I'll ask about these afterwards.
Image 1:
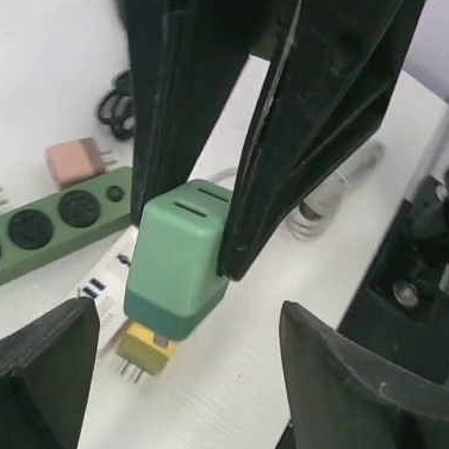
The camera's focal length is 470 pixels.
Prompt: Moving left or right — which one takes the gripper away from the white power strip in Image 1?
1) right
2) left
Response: 1)

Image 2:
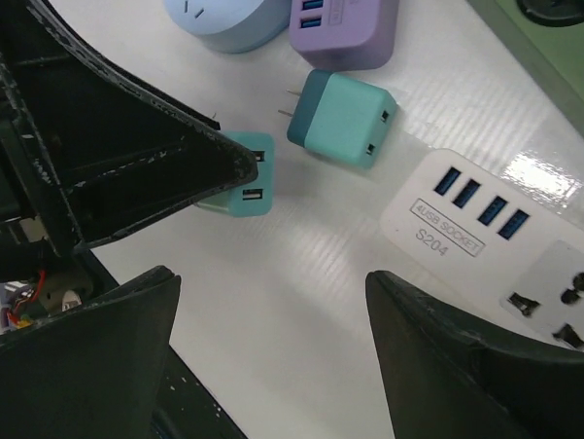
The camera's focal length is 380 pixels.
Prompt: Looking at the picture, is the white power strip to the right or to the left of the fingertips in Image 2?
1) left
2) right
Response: 2)

